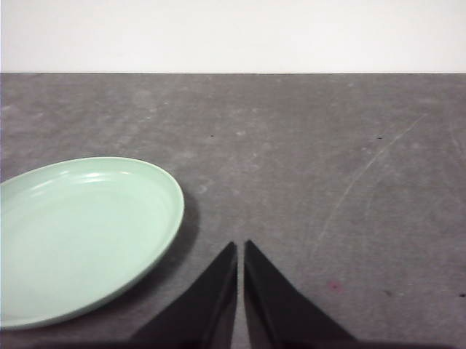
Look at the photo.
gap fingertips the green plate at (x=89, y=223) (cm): 23
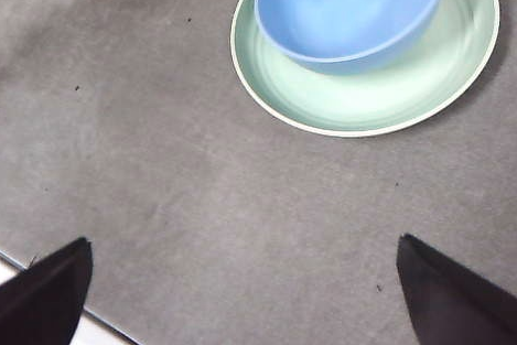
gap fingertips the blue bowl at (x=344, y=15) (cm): 33
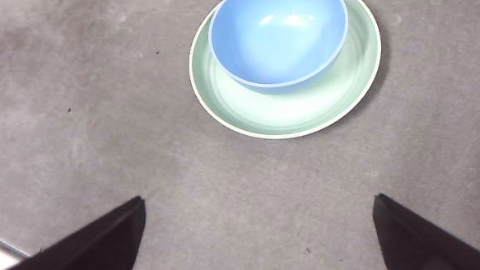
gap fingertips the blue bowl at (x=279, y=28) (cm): 33
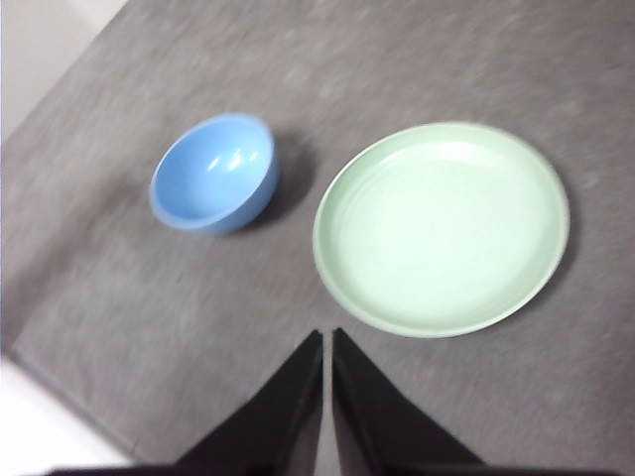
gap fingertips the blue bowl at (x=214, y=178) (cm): 41
